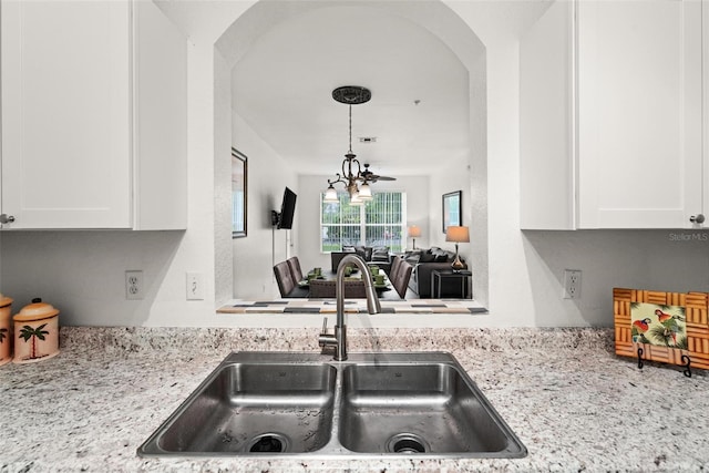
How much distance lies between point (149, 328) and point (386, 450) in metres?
1.03

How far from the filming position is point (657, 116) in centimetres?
113

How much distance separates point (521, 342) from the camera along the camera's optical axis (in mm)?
1425

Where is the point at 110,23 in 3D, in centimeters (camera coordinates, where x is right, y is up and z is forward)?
(-75, 65, 112)

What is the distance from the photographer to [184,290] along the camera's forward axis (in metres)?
1.46

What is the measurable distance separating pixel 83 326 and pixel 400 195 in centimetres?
813

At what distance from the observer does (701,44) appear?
112cm

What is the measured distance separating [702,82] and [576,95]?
15.3 inches

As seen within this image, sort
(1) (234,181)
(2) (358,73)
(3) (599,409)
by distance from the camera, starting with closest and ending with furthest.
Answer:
(3) (599,409), (2) (358,73), (1) (234,181)

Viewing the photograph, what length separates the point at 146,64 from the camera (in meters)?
1.18

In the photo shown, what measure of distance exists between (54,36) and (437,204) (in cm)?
771

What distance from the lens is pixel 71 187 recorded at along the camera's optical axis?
1125 mm

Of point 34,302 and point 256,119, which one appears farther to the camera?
point 256,119

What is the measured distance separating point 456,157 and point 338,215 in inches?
136

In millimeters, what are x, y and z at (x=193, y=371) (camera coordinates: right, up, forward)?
(-547, -459, 1240)

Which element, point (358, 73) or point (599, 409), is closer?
point (599, 409)

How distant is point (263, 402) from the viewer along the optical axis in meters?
1.28

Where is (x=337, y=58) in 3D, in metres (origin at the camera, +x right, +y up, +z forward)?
(-0.12, 1.28, 2.63)

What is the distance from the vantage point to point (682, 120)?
112 centimetres

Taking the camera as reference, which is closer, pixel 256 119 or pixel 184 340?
pixel 184 340

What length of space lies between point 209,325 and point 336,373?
56 cm

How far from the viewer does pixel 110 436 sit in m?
0.85

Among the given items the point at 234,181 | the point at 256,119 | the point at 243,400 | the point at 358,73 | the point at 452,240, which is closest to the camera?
the point at 243,400
